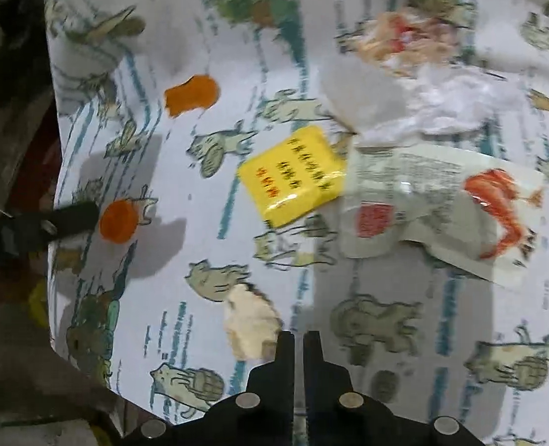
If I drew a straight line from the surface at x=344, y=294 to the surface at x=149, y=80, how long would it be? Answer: approx 221 millimetres
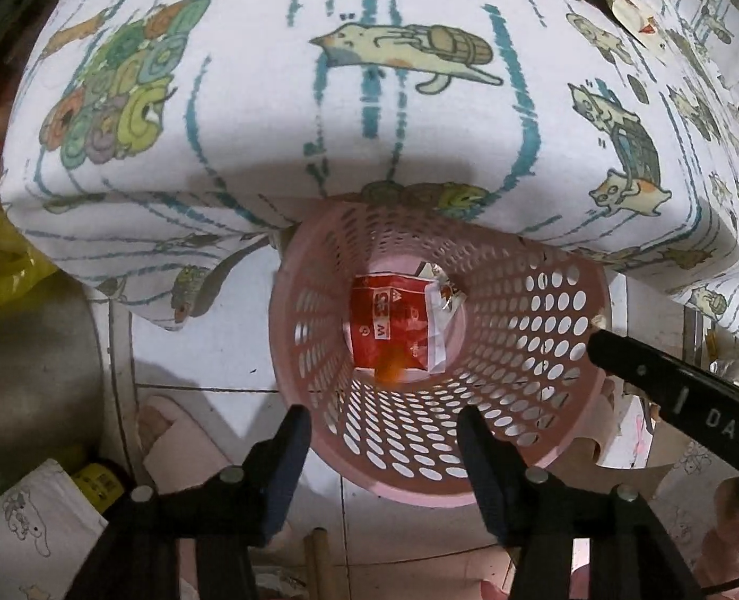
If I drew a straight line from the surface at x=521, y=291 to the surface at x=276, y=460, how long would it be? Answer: approx 291 millimetres
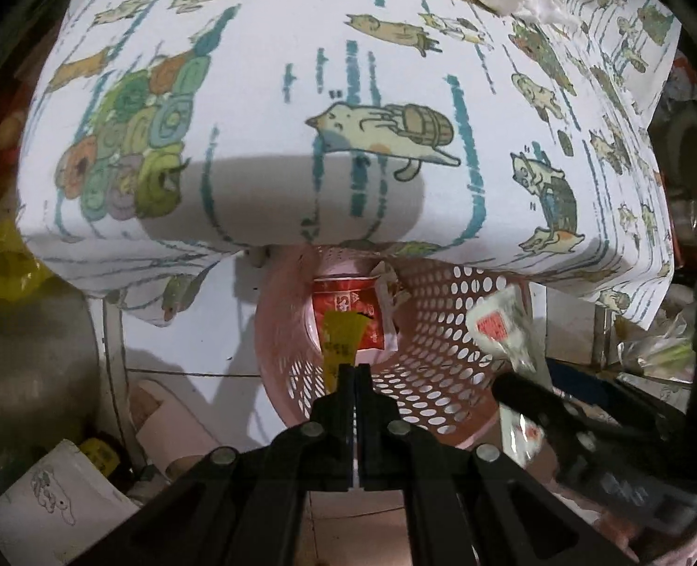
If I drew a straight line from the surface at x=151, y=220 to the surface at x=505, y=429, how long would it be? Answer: approx 187 millimetres
